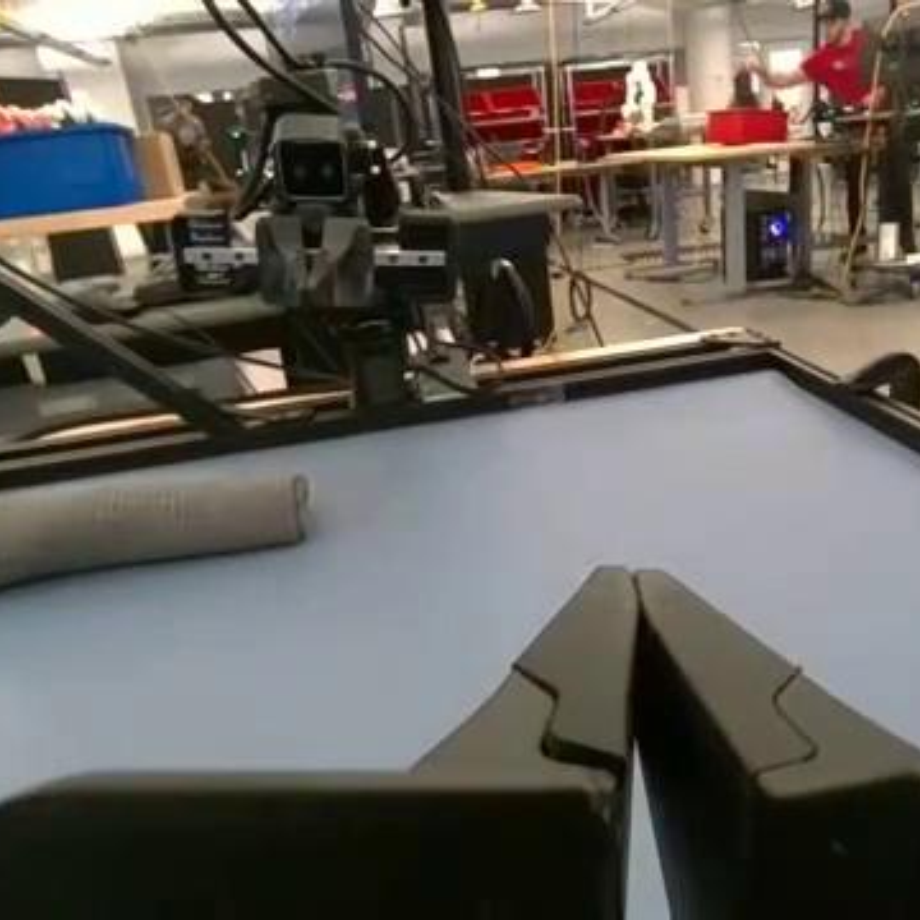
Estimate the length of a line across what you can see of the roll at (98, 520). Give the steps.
True size ≈ 5.4 cm
Edges: (93, 485), (107, 568)
Size in pixels = sqrt((107 - 93)^2 + (568 - 485)^2) = 84 px
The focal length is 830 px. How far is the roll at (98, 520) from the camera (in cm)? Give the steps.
Depth = focal length * true size / size in pixels = 830 * 5.4 / 84 = 53.4 cm
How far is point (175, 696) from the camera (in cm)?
39.1
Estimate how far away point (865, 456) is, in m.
0.580
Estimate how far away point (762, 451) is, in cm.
61.1
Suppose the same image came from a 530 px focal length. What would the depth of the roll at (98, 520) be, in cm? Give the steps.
Depth = focal length * true size / size in pixels = 530 * 5.4 / 84 = 34.1 cm
